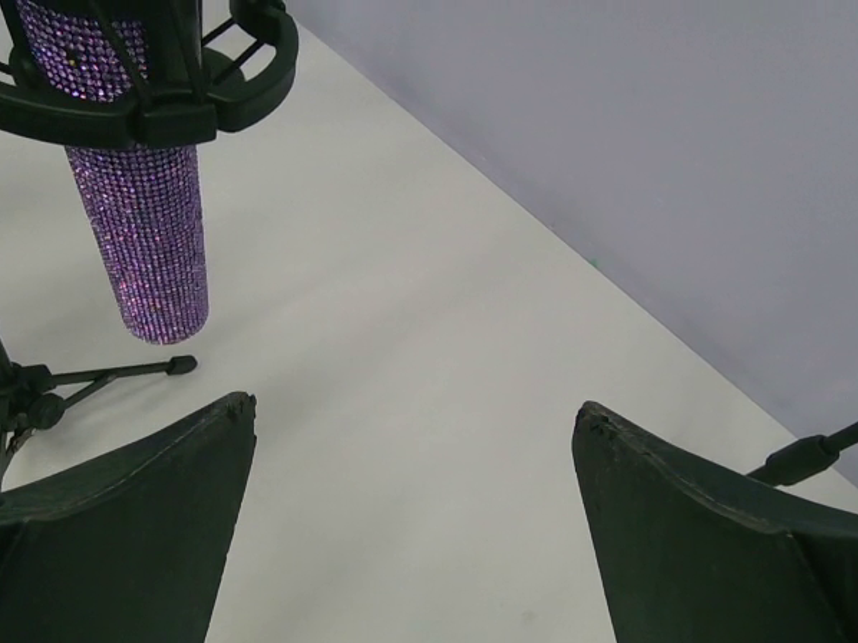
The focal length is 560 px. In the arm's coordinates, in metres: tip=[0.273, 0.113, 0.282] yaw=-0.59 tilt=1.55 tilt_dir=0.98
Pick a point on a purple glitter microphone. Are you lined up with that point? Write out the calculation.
Purple glitter microphone: at (139, 193)
Where the gripper would land if lowered straight down: (286, 628)
Gap right in the image ~ -0.090 m
Gap up in the image ~ 0.070 m
Image right, in the arm's axes = (cos(yaw), sin(yaw)) = (cos(-0.59), sin(-0.59)) = (0.831, -0.556)
Image up, in the arm's axes = (-sin(yaw), cos(yaw)) = (0.556, 0.831)
Move = gap right * image right + gap up * image up = -0.090 * (0.831, -0.556) + 0.070 * (0.556, 0.831) = (-0.036, 0.108) m
Target = tip + move = (0.273, 0.113) + (-0.036, 0.108) = (0.237, 0.221) m
Length of the move = sqrt((-0.036)**2 + 0.108**2) = 0.114 m
Lined up (within 0.02 m)? 0.114 >= 0.02, so no
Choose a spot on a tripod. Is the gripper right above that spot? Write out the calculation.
Tripod: at (22, 402)
Where the gripper would land if lowered straight down: (286, 628)
Gap right in the image ~ -0.181 m
Gap up in the image ~ 0.104 m
Image right, in the arm's axes = (cos(yaw), sin(yaw)) = (cos(-0.59), sin(-0.59)) = (0.831, -0.556)
Image up, in the arm's axes = (-sin(yaw), cos(yaw)) = (0.556, 0.831)
Move = gap right * image right + gap up * image up = -0.181 * (0.831, -0.556) + 0.104 * (0.556, 0.831) = (-0.093, 0.187) m
Target = tip + move = (0.273, 0.113) + (-0.093, 0.187) = (0.180, 0.300) m
Length of the move = sqrt((-0.093)**2 + 0.187**2) = 0.209 m
Lined up (within 0.02 m)? 0.209 >= 0.02, so no
